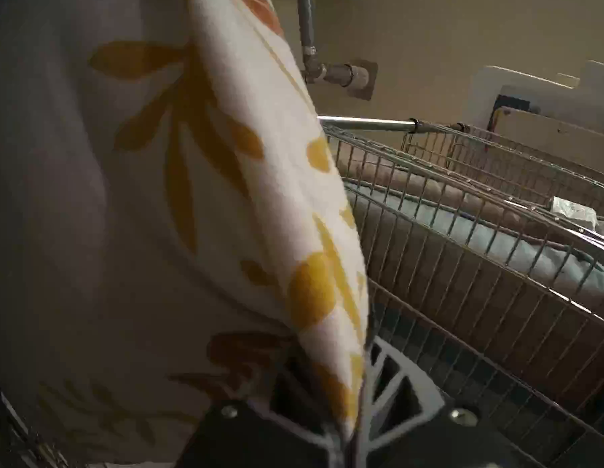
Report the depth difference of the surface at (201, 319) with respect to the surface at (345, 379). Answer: Approximately 4.6 centimeters.
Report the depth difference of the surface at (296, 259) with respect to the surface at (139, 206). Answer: Approximately -3.2 centimeters.
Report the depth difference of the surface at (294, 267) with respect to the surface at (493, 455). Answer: Approximately 2.5 centimeters.
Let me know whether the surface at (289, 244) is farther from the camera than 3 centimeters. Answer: Yes
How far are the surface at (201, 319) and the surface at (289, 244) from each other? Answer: Just about 6.2 centimeters.
